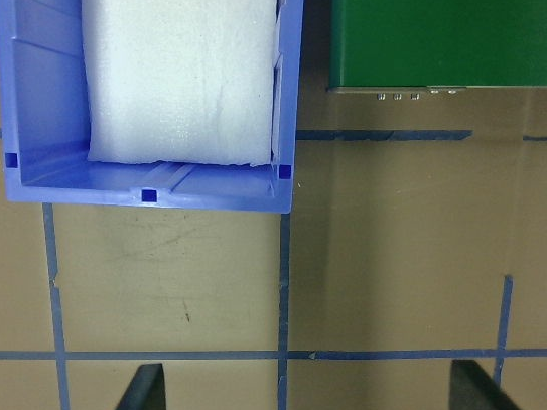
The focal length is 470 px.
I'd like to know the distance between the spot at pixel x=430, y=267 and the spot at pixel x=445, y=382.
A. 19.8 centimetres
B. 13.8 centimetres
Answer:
B. 13.8 centimetres
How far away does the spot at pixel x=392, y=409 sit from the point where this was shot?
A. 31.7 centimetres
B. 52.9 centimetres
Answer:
B. 52.9 centimetres
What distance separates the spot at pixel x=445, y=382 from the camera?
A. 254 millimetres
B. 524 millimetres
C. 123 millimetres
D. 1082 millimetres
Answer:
B. 524 millimetres
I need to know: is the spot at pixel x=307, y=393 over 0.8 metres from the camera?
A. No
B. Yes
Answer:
A. No
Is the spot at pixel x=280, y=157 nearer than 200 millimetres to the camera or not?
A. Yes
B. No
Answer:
B. No
